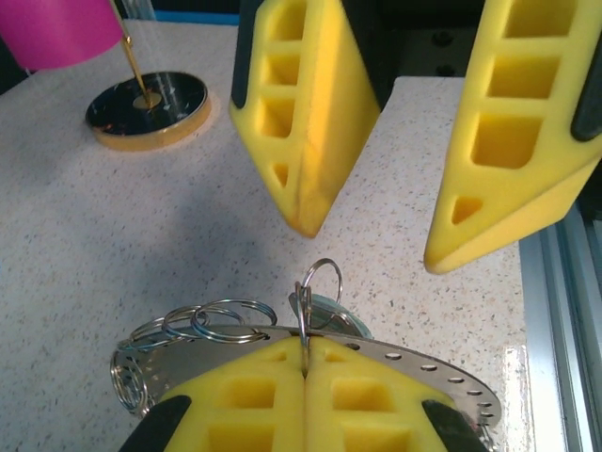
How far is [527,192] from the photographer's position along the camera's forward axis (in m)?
0.066

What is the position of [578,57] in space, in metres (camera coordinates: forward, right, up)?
(0.062, 0.048, 0.029)

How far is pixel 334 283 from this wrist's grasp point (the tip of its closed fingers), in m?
0.209

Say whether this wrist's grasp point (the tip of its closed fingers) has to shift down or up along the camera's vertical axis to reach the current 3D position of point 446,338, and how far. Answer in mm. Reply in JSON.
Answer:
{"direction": "down", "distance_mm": 48}

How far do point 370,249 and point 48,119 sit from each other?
18.40 inches

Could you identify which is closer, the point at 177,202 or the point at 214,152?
the point at 177,202

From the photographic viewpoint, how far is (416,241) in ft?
1.055

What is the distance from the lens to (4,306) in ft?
1.001

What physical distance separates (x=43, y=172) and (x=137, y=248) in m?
0.184

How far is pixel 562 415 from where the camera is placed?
9.07 inches

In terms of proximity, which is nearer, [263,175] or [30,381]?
[263,175]

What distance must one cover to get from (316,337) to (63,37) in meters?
0.296

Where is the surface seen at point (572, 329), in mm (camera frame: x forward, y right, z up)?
(266, 200, -76)

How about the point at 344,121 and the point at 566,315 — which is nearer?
the point at 344,121

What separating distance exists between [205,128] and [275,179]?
393mm

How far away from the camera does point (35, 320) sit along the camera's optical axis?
0.295 metres

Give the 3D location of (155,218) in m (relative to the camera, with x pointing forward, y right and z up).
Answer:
(0.360, -0.143, 0.006)

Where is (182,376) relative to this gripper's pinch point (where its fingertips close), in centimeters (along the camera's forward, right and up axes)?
(3.1, -4.1, -1.7)

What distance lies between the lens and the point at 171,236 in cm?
34.3

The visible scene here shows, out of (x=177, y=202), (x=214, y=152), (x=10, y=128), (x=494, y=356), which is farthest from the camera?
(x=10, y=128)

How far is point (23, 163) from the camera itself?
0.431 metres

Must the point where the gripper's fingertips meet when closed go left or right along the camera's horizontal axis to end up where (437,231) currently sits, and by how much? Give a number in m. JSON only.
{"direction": "right", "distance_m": 0.027}

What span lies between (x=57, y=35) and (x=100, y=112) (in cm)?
20.8

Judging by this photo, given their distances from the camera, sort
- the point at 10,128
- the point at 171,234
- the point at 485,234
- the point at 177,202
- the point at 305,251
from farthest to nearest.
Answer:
the point at 10,128 > the point at 177,202 > the point at 171,234 > the point at 305,251 > the point at 485,234

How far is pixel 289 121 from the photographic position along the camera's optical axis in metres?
0.097

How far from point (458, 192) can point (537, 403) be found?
0.779ft

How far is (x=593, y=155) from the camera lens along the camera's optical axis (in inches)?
2.43
